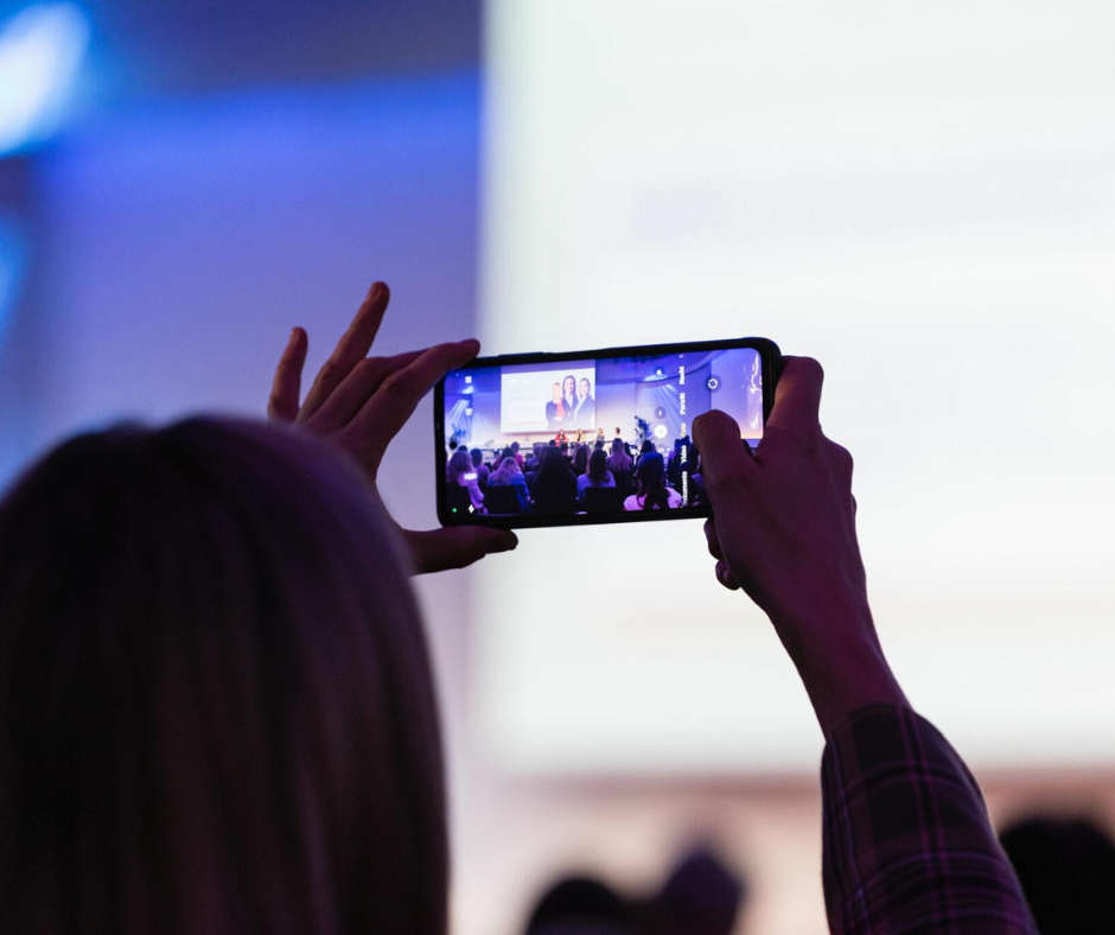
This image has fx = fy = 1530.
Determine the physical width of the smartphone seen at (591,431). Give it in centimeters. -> roughly 7.8cm
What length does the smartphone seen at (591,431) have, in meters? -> roughly 0.156m
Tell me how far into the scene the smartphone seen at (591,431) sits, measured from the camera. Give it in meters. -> roughly 0.693m
